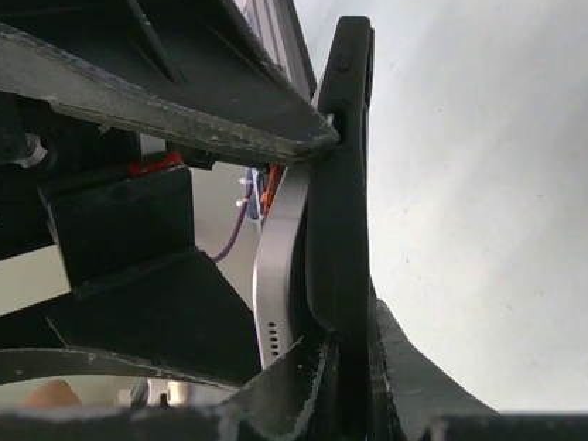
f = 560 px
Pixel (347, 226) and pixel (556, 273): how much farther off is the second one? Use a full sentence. Along the optical axis, pixel (556, 273) lies beyond pixel (347, 226) by 0.13m.
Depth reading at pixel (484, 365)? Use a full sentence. The range from the camera to pixel (484, 365) is 0.28m.
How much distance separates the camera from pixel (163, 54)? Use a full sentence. The estimated depth of pixel (163, 54) from the camera is 0.14m.
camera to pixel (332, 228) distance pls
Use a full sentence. Seen from the camera, pixel (332, 228) lies at a depth of 0.12m.
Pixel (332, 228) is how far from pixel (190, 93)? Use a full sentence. Measured point to point, pixel (190, 93) and pixel (332, 228) are 0.05m apart.
